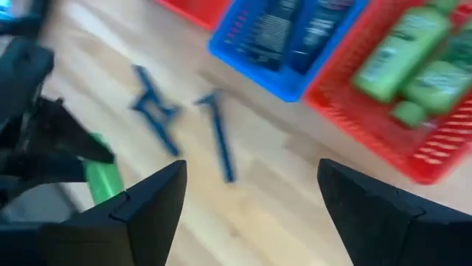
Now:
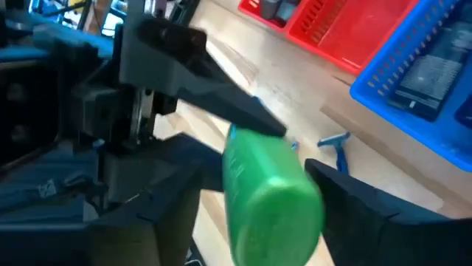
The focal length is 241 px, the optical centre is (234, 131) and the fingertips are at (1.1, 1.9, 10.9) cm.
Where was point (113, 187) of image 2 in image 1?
out of view
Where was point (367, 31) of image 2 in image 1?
out of view
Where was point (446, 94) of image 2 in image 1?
[285, 47]
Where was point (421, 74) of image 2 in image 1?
[266, 31]
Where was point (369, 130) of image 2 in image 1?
[235, 85]
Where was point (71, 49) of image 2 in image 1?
out of view
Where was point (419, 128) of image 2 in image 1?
[267, 78]
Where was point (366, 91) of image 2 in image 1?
[224, 48]
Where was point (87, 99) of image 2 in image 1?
out of view
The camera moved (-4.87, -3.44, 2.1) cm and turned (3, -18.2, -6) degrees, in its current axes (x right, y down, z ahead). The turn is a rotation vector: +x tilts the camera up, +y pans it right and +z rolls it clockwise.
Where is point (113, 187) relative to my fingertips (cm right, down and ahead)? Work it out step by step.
Match in image 1: out of view, so can't triangulate
Depth by eye ≈ 14.1 cm
Right of the camera = (x - centre x) × depth / focal length = (113 - 234) × 14.1 / 241 = -7.1 cm
Down from the camera = (y - centre y) × depth / focal length = (187 - 131) × 14.1 / 241 = 3.3 cm
From the fingertips = (right, down, depth) - fingertips = (-7.1, 3.3, 14.1) - (1.1, 1.9, 10.9) = (-8.2, 1.4, 3.2) cm
Would the fingertips close on that exact spot? no
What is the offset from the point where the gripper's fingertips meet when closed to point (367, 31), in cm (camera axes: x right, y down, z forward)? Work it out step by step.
Match in image 1: out of view, so can't triangulate
Depth by eye ≈ 28.0 cm
Right of the camera ≈ 15.6 cm
Down from the camera ≈ -11.8 cm
From the fingertips = (right, down, depth) - fingertips = (15.6, -11.8, 28.0) - (1.1, 1.9, 10.9) = (14.5, -13.7, 17.1) cm
Would the fingertips close on that exact spot? no
